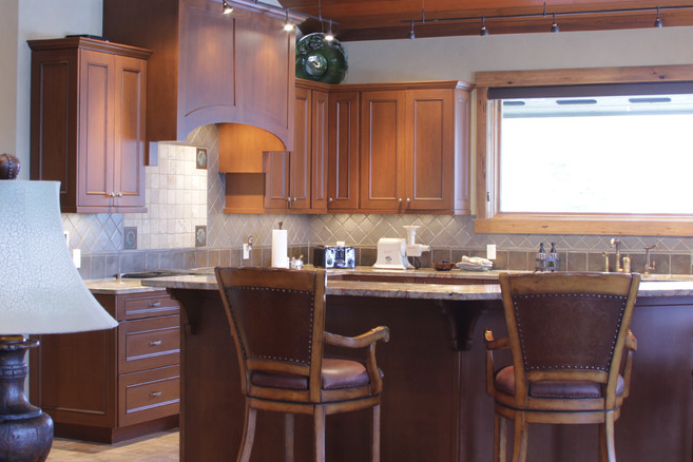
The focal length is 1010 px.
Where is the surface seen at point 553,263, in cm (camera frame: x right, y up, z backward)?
(154, -24, -756)

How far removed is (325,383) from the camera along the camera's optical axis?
11.8 ft

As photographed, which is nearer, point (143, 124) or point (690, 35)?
point (143, 124)

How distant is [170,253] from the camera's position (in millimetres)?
6776

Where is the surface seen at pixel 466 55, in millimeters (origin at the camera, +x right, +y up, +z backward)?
(960, 1403, -8041)

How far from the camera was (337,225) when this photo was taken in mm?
8416

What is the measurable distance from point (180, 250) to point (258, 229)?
1016 mm

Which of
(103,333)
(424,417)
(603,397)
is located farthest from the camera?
(103,333)

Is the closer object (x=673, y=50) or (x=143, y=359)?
(x=143, y=359)

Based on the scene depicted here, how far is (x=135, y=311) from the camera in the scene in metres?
5.72

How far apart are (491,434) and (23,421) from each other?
2362 mm

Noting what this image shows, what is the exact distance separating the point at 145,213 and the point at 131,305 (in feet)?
3.38

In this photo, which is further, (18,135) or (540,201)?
(540,201)

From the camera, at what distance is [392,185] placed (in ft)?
25.9

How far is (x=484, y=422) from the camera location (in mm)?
4063

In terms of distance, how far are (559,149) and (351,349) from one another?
4289 millimetres

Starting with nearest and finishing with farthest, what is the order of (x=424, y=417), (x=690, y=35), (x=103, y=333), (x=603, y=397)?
(x=603, y=397) → (x=424, y=417) → (x=103, y=333) → (x=690, y=35)

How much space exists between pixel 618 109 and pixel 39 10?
441 centimetres

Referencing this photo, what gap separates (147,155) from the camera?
615 cm

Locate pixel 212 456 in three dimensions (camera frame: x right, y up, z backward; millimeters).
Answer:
(-585, -982, -4420)

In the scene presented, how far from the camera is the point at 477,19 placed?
25.4 feet

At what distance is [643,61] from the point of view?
7.56 m

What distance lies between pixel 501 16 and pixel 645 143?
1489 millimetres
